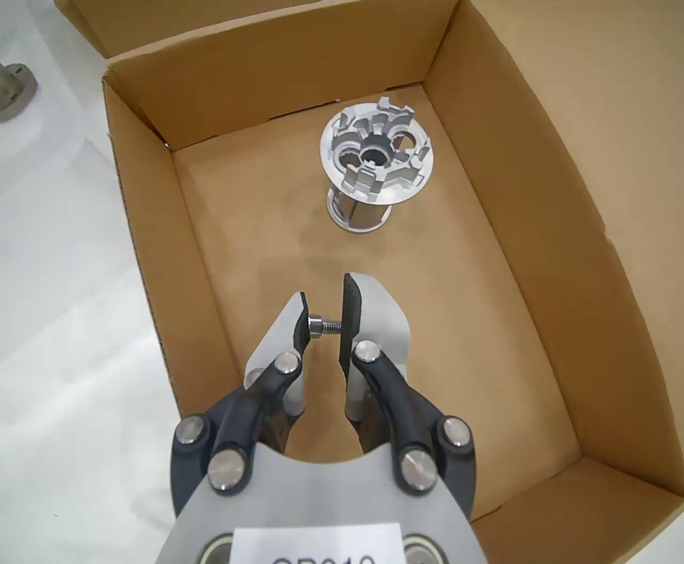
**Question:** Please tell me the depth of pixel 563,390 as seen from the camera.
**Answer:** 0.161 m.

**Question:** How far apart are pixel 339,115 and pixel 563,390 in real space, point to point?
**Answer:** 0.218 m.

**Question:** How far is pixel 109,447 from me, looking through this camera?
**Answer:** 0.148 m.

**Question:** Measure the straight-line distance from pixel 180,397 to pixel 517,186.
**Answer:** 0.208 m.

**Question:** Report the depth value at pixel 339,115.
**Answer:** 0.126 m.

**Question:** From the camera, how far is pixel 517,186?
**Answer:** 0.151 m.

**Question:** Which is the more faraway one, pixel 180,397 or pixel 291,155?
**Answer:** Pixel 291,155.

**Question:** Pixel 291,155 to pixel 109,447, how far?
**Answer:** 0.225 m.

